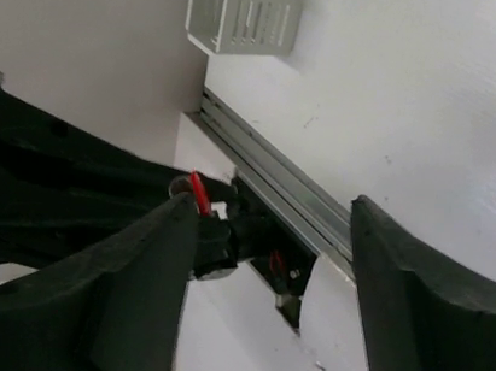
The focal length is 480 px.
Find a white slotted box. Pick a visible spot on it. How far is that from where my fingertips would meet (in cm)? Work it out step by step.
Where the fingertips would meet: pixel (271, 203), depth ≈ 14.9 cm
White slotted box: pixel (235, 16), depth ≈ 51.5 cm
Forward = object depth - fingertip depth = 51.5 - 14.9 = 36.6 cm
Right of the fingertips ≈ -5.4 cm
Down from the fingertips ≈ -15.6 cm
Straight-line distance = sqrt(forward^2 + right^2 + down^2) = sqrt(36.6^2 + (-5.4)^2 + (-15.6)^2) = 40.2 cm
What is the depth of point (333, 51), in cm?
52.9
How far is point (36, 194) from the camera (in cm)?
19.4
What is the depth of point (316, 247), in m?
0.574
